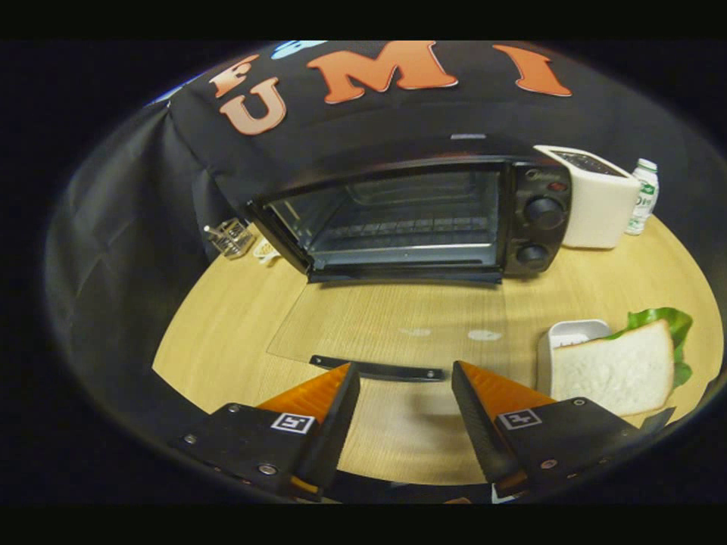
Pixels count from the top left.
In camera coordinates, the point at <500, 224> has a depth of 0.215 m.
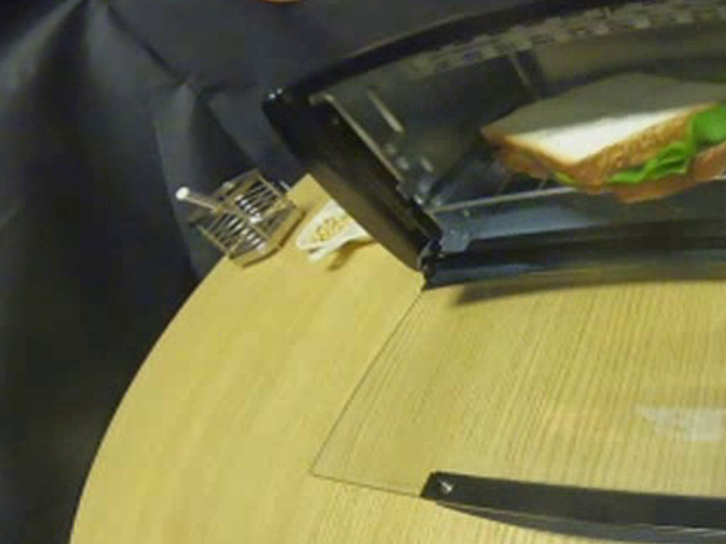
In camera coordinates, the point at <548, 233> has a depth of 0.301 m.
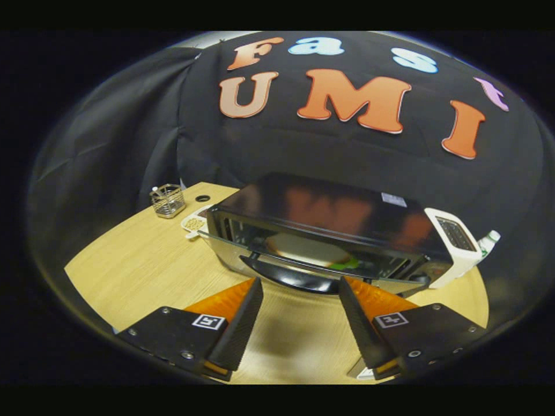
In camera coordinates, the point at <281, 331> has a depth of 0.252 m.
